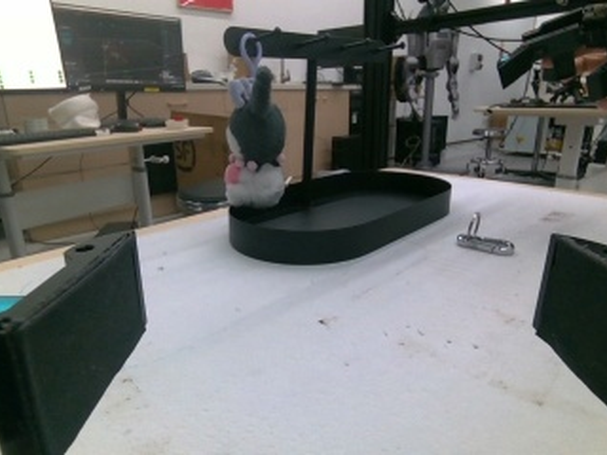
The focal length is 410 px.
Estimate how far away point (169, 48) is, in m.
1.872
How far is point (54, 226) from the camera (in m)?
2.314
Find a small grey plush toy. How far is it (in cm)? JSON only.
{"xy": [257, 127], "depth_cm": 36.6}
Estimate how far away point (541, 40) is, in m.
0.381
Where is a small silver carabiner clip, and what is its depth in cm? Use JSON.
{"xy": [499, 247], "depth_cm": 35.4}
